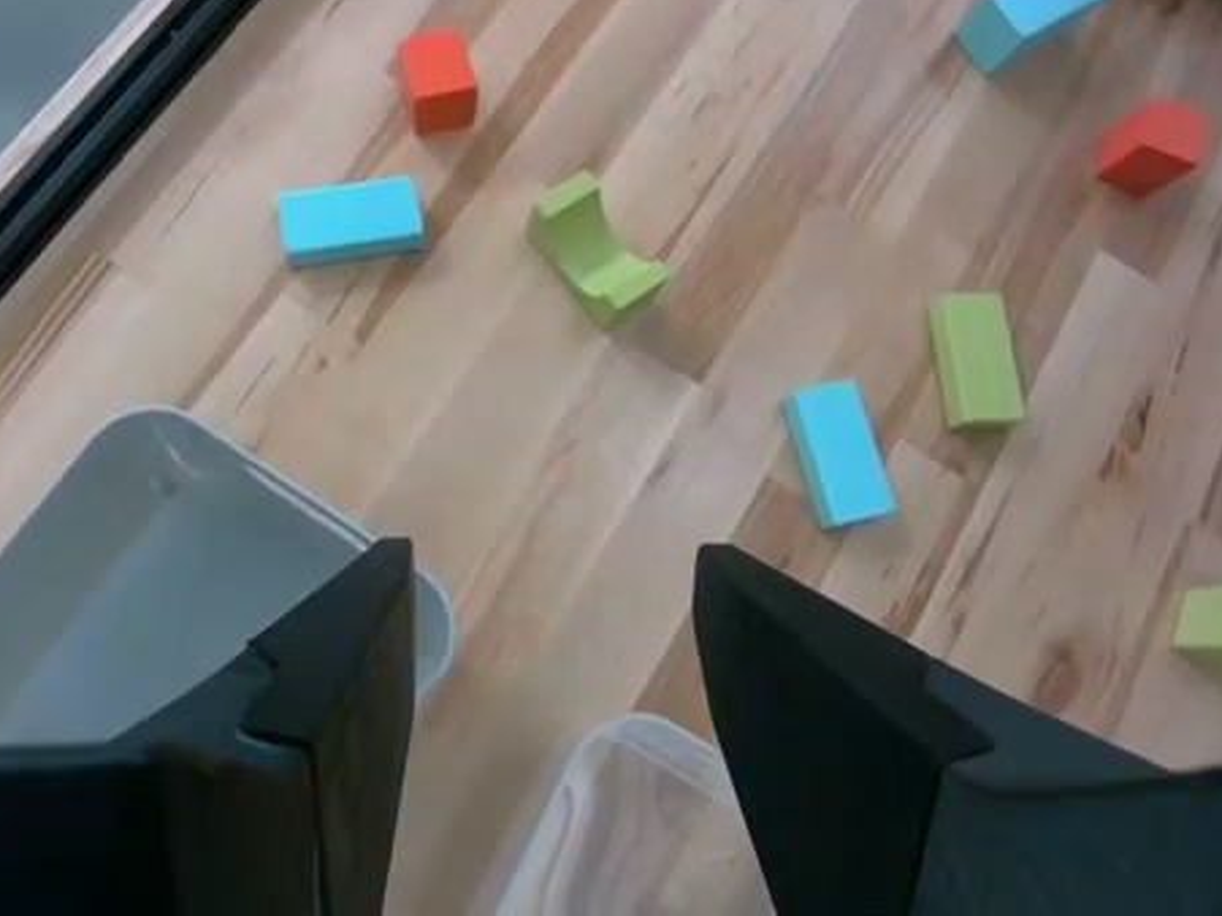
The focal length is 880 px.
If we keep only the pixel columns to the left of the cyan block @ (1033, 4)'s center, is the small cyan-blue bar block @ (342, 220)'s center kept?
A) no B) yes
B
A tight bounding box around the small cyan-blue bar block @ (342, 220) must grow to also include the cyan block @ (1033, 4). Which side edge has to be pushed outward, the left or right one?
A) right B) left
A
